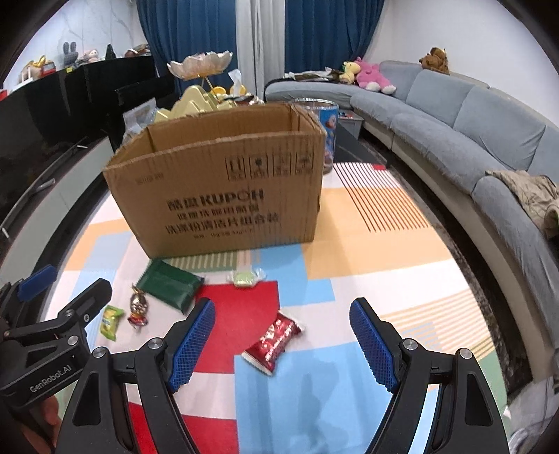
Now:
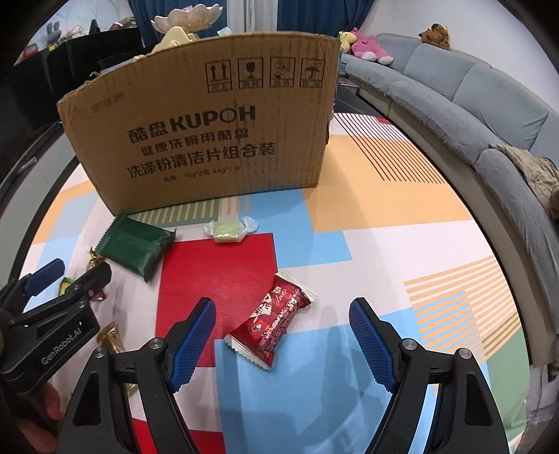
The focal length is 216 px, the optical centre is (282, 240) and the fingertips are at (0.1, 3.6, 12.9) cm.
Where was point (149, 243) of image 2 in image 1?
[183, 284]
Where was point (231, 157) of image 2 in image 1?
[246, 224]
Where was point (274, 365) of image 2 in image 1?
[275, 372]
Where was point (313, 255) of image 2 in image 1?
[306, 297]
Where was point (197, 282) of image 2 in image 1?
[221, 316]
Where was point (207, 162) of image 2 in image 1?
[228, 227]
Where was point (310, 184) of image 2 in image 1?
[307, 240]
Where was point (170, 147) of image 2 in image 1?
[200, 215]
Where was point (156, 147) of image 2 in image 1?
[189, 214]
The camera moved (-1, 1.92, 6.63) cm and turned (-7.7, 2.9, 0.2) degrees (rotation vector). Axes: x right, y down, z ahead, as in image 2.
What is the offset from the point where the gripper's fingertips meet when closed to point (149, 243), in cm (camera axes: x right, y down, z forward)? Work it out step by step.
Same point in image 1: (183, 284)
Lens distortion: too large to triangulate
Estimated depth ≈ 16.3 cm
Right of the camera ≈ -11.6 cm
Down from the camera ≈ 0.2 cm
From the fingertips = (right, down, depth) - fingertips = (-11.6, 0.2, 16.3) - (0.1, 3.6, 12.9) = (-11.7, -3.4, 3.4) cm
If I closed now, would that point be between the fingertips? no
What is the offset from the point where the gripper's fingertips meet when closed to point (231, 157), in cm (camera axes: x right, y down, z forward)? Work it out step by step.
Same point in image 1: (246, 224)
Lens distortion: too large to triangulate
Estimated depth ≈ 16.9 cm
Right of the camera ≈ -4.4 cm
Down from the camera ≈ -7.0 cm
From the fingertips = (right, down, depth) - fingertips = (-4.4, -7.0, 16.9) - (0.1, 3.6, 12.9) = (-4.5, -10.6, 4.0) cm
If I closed now, would that point be between the fingertips? no
